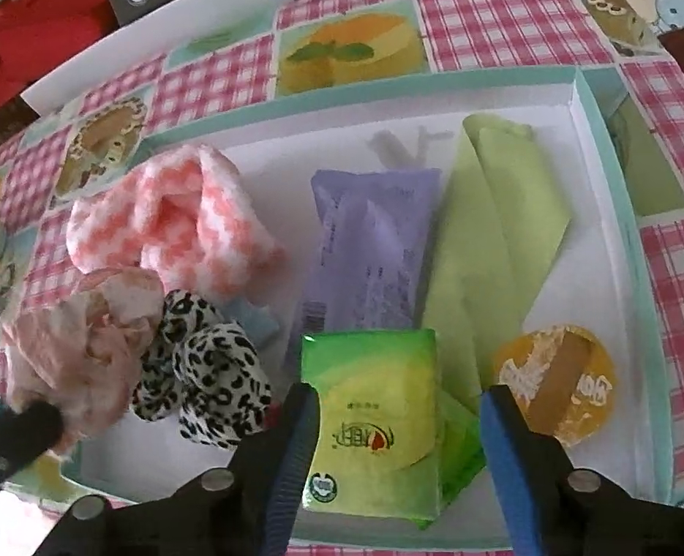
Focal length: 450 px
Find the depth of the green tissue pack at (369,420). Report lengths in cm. approx. 14.0 centimeters
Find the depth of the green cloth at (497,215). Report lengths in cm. approx. 20.2 centimeters
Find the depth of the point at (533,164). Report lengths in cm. approx. 20.9 centimeters
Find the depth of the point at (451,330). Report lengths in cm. approx. 18.1 centimeters
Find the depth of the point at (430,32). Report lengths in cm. approx. 29.2 centimeters
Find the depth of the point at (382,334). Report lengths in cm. approx. 14.5 centimeters
